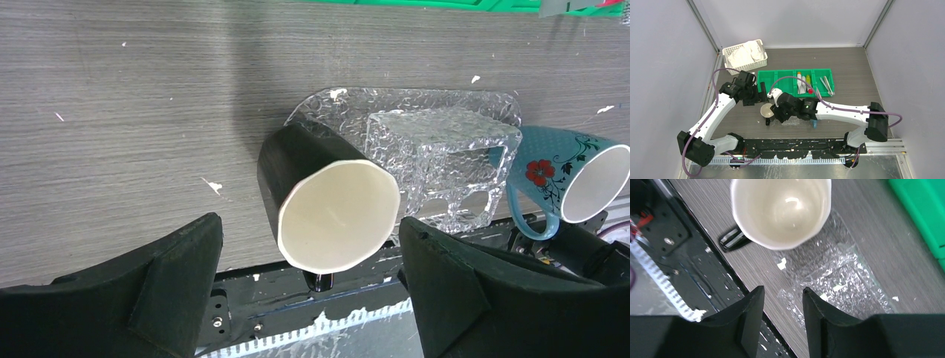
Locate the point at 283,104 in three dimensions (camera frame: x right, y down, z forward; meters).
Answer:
(-0.027, -0.066, 0.275)

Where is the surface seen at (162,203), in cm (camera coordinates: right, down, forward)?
(-13.3, 2.0, 28.0)

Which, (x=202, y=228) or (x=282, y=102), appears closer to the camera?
(x=202, y=228)

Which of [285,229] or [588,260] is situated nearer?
[285,229]

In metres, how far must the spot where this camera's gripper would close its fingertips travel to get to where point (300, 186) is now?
0.03

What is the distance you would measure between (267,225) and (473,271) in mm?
261

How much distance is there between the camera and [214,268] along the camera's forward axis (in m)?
0.14

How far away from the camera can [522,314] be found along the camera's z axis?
6.1 cm

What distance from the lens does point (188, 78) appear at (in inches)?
9.53

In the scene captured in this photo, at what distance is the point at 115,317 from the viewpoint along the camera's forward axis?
0.227 ft

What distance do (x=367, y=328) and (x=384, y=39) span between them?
0.38 m

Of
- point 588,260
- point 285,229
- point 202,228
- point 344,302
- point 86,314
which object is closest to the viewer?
point 86,314

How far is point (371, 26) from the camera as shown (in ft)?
0.88

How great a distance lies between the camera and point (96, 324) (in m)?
0.06

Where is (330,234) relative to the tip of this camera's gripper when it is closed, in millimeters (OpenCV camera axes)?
(13, 19, 67)

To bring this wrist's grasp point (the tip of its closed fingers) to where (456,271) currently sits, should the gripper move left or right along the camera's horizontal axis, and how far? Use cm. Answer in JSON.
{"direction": "right", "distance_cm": 4.2}

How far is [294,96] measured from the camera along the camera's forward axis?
275 millimetres

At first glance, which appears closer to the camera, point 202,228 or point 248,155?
point 202,228

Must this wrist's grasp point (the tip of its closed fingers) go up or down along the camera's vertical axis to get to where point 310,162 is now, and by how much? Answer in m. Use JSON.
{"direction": "up", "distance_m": 0.029}

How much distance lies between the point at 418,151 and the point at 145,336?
0.683 ft

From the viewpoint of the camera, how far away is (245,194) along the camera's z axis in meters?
0.30

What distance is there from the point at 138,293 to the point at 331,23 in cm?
24.4

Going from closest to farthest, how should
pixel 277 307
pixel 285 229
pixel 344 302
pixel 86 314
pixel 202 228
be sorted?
pixel 86 314 → pixel 202 228 → pixel 285 229 → pixel 277 307 → pixel 344 302

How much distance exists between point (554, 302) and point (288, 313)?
0.37m

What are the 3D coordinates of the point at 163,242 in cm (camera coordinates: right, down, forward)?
(-4.9, 2.0, 10.4)

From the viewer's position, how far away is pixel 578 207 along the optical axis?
1.014 ft

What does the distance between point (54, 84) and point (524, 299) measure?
11.09 inches
